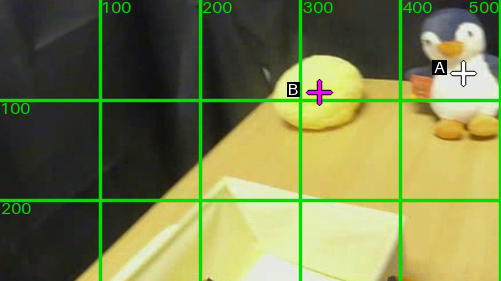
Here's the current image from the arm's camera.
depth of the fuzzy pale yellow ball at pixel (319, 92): 65.4 centimetres.
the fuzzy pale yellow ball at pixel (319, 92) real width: 17.0 centimetres.
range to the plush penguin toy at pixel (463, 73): 55.7 centimetres.
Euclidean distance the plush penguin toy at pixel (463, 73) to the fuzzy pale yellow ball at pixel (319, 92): 25.2 centimetres.
